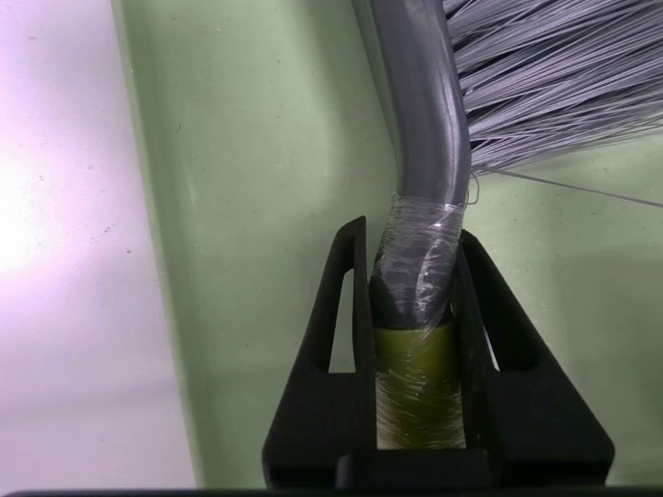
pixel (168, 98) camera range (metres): 0.13
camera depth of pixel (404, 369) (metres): 0.10
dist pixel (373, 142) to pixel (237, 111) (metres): 0.04
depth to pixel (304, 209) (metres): 0.13
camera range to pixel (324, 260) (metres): 0.13
